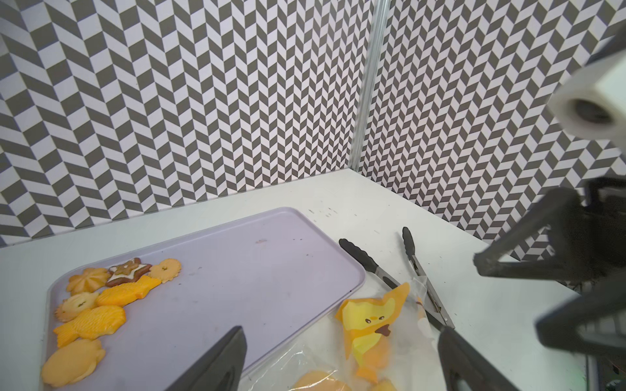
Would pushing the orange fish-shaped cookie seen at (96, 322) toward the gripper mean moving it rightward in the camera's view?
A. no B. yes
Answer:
B
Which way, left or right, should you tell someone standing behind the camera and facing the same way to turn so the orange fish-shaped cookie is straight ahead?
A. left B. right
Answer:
A
